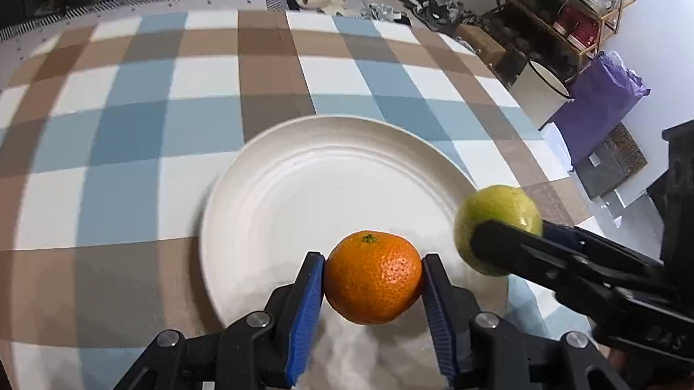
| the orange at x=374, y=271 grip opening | 38 mm. |
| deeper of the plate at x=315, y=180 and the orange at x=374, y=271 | The plate. |
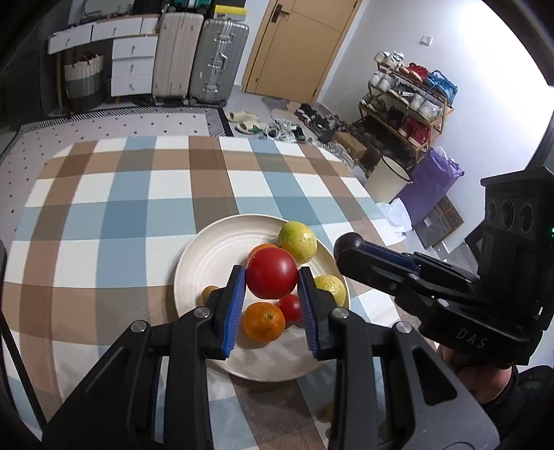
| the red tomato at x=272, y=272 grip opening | 30 mm. |
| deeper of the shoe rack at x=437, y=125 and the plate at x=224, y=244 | The shoe rack. |
